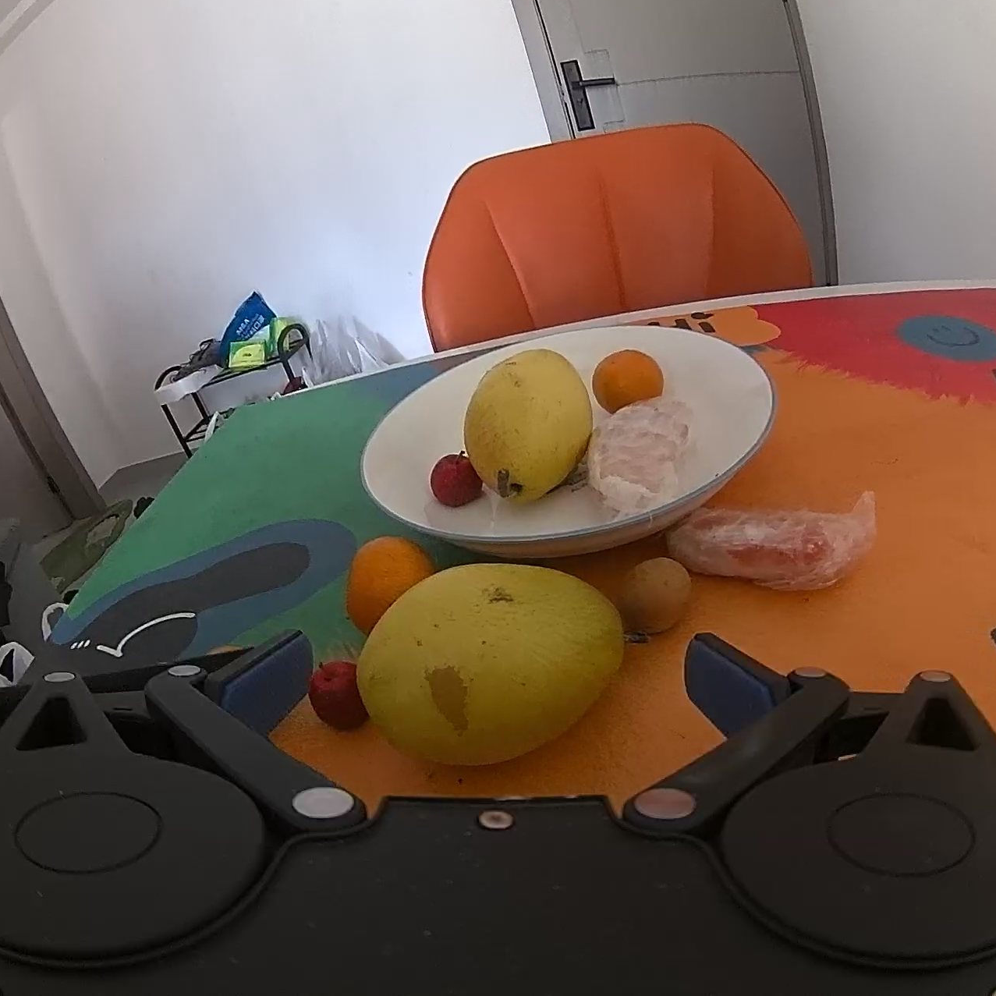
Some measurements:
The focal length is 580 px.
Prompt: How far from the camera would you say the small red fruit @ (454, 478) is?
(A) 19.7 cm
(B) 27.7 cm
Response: (B)

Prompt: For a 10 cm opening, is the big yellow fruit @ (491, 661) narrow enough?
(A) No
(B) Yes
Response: (B)

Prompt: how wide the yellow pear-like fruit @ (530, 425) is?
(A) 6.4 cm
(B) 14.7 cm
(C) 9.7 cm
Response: (A)

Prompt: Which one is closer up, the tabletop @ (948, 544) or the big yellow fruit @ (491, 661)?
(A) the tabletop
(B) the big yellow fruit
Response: (B)

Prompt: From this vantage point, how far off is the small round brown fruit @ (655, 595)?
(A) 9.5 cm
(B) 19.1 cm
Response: (B)

